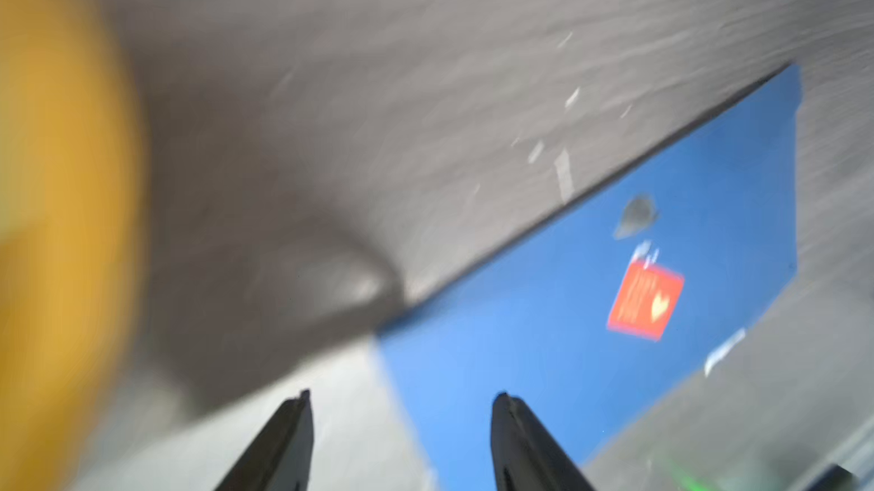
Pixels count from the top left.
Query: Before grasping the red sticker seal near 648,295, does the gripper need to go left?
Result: No
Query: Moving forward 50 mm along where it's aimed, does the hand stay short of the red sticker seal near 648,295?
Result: Yes
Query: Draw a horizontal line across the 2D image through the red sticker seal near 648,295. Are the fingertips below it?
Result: Yes
